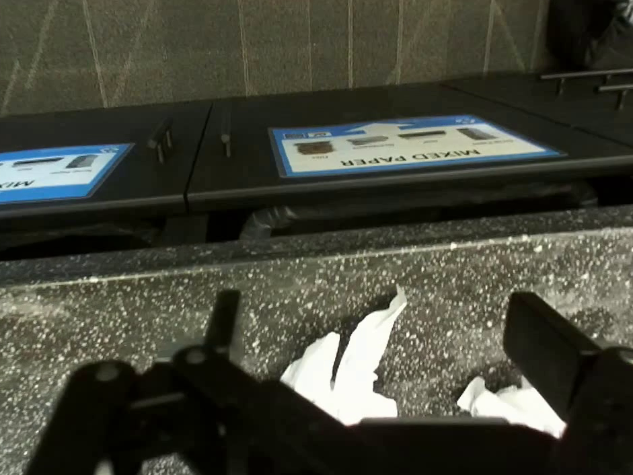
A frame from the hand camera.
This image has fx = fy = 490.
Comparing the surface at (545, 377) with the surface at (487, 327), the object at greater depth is the surface at (487, 327).
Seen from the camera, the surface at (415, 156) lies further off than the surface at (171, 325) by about 232 millimetres.
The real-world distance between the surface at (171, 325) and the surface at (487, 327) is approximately 208 millimetres.
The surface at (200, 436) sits 113 millimetres from the camera.
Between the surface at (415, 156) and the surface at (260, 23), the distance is 645 millimetres.
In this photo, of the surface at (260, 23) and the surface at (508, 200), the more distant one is the surface at (260, 23).
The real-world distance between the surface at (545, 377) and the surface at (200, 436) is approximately 94 millimetres.
